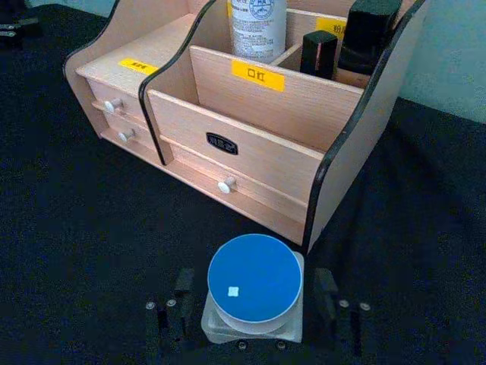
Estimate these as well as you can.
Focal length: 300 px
I need the width of the blue lid.
A: 52 mm
B: 7 mm
C: 26 mm
D: 13 mm
A

The blue lid is how far from the camera?
A: 44 mm
B: 107 mm
C: 68 mm
D: 168 mm
D

